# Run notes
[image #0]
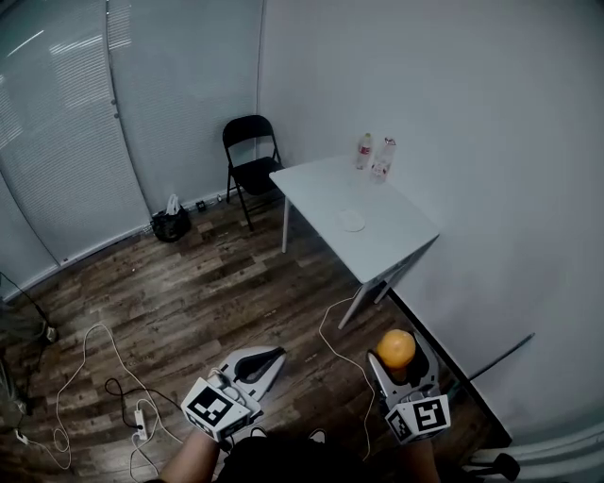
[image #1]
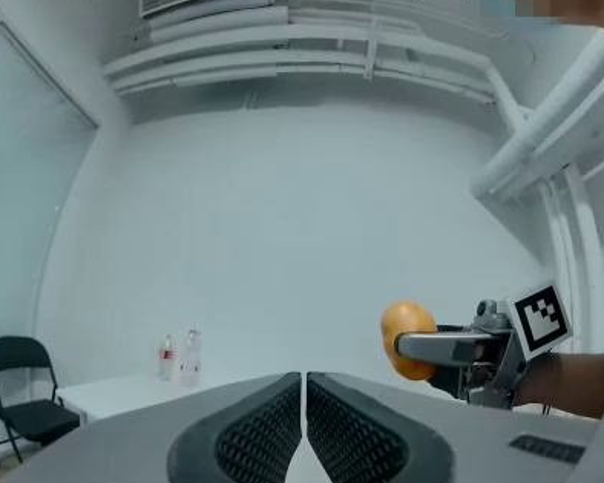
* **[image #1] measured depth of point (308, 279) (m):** 1.2
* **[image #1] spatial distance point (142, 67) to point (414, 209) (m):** 2.4
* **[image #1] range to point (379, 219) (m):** 1.3
